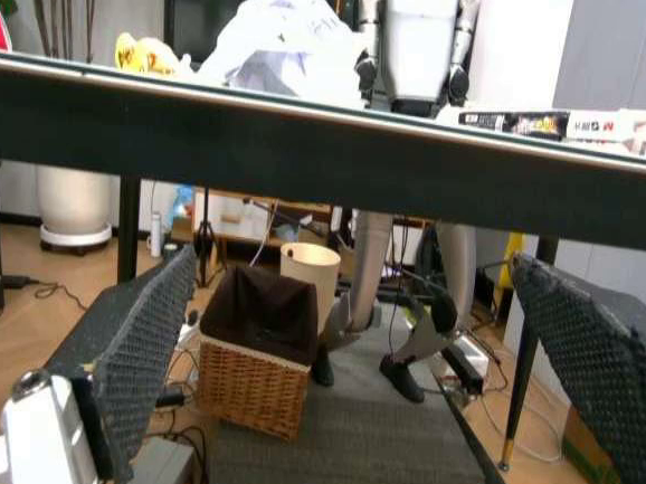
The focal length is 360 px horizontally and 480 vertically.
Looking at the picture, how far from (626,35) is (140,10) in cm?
264.2

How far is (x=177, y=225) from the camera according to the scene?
7.686 feet

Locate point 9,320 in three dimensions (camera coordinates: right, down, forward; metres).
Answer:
(-1.362, 0.255, 1.505)

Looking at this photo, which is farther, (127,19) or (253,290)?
(127,19)

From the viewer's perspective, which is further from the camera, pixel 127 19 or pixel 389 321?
pixel 127 19

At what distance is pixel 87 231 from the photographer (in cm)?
220.2

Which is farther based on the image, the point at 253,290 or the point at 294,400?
the point at 253,290

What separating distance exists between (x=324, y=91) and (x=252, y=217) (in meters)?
2.103

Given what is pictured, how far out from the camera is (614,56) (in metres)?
1.527

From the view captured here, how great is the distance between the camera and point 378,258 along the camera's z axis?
3.481ft

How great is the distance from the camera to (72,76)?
20.3cm

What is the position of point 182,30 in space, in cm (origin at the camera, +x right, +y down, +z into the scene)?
(-90.3, -101.9, 230.2)

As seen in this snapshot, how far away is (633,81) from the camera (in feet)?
4.734

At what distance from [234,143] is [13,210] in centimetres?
307.2

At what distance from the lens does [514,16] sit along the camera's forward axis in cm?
250.9

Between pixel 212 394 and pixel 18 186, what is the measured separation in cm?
237.7

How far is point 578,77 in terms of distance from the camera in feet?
5.599
